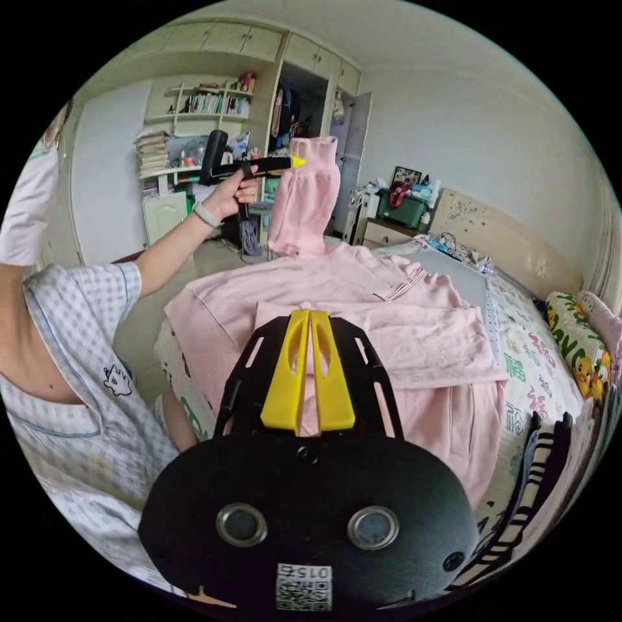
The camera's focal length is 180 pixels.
(1) How much farther than point (426, 258) is point (448, 207) from the camera?
Solution: Approx. 55.9 cm.
(2) depth of point (357, 399)
Solution: Approx. 6.6 cm.
(3) How far is point (183, 302) from where the picture was taken?
Solution: Approx. 35.5 cm.
(4) Please report the distance between the lens and point (251, 275).
Solution: Approx. 42.9 cm.
